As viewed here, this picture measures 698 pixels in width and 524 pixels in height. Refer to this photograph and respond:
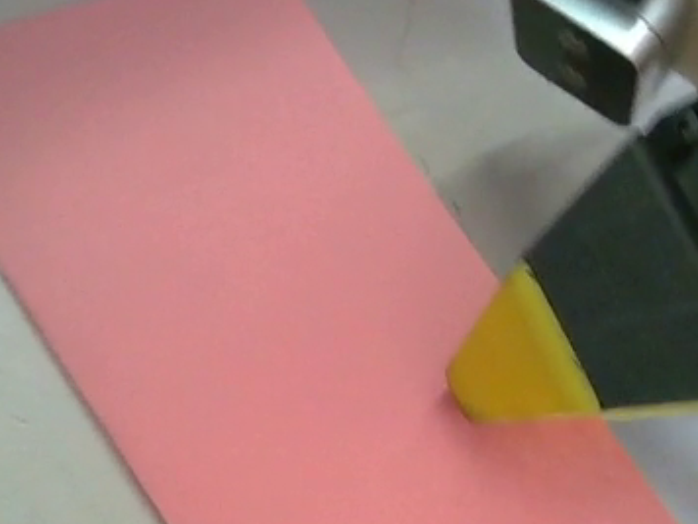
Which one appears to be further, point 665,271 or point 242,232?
point 242,232

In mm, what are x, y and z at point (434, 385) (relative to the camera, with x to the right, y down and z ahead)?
(24, 34, 210)

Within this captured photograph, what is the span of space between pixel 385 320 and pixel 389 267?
16 mm

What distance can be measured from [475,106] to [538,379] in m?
0.127

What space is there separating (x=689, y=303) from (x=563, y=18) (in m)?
0.083

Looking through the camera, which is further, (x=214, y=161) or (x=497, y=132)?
(x=497, y=132)

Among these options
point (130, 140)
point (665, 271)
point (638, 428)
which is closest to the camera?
point (665, 271)

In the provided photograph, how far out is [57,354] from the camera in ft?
0.571

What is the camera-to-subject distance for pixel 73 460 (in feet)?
0.548

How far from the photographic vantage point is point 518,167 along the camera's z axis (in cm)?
25.7

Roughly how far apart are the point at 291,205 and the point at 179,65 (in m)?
0.046

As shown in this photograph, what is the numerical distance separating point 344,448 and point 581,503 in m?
0.078

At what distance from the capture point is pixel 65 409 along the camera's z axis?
17.0 centimetres

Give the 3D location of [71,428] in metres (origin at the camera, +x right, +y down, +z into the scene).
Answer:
(-0.058, 0.036, 0.169)

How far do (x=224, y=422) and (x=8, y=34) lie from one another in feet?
0.343

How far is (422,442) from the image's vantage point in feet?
0.664

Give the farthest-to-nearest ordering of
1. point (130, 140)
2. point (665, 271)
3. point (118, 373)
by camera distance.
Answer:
point (130, 140), point (118, 373), point (665, 271)

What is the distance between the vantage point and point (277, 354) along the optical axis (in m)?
0.195

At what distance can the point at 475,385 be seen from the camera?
17.4 cm

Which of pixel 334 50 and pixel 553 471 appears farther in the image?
pixel 334 50

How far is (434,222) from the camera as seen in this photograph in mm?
232

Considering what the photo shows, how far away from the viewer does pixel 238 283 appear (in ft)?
0.651

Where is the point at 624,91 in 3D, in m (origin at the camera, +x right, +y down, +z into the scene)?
(0.071, -0.044, 0.196)
